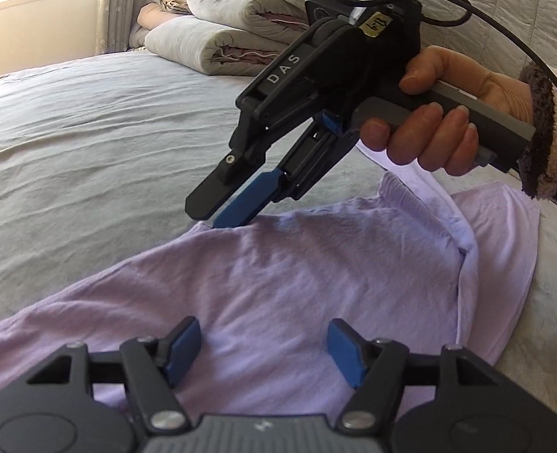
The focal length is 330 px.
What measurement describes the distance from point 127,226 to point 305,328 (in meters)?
0.140

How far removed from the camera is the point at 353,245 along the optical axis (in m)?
0.229

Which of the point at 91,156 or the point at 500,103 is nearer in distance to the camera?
the point at 500,103

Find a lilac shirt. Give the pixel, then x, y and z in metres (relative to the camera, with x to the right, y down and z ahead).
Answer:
(309, 281), at (0.019, 0.032, 0.190)

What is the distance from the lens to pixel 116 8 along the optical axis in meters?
1.659

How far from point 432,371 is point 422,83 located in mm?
168

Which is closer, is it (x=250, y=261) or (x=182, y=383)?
(x=182, y=383)

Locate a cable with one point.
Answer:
(541, 62)

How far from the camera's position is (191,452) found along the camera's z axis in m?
0.045

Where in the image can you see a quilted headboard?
(505,19)

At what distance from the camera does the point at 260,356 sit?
0.143 meters

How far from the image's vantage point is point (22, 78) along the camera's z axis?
74.6 centimetres

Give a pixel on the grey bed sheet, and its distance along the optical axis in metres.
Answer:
(48,150), 0.302 metres

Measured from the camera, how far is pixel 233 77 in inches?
28.92

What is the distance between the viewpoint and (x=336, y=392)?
132 mm

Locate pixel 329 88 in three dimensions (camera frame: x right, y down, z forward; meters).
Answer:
(0.030, -0.080, 0.177)

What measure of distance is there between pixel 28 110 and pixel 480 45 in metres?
1.175

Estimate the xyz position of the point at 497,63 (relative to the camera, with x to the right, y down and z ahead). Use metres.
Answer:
(0.660, -0.502, 0.726)

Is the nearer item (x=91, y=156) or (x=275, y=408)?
(x=275, y=408)

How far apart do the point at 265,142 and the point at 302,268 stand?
0.078 meters

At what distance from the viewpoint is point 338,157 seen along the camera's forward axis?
243 millimetres
